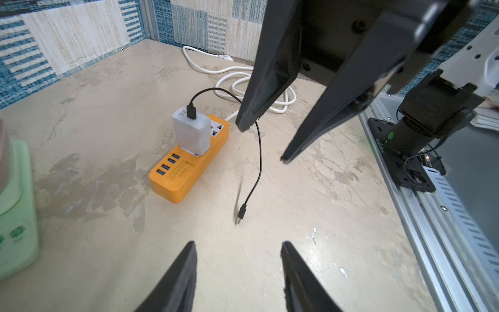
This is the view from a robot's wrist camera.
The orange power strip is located 0.17 m from the end effector's fingertips.
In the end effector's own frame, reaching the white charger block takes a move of 0.07 m left, 0.01 m up and 0.16 m forward.
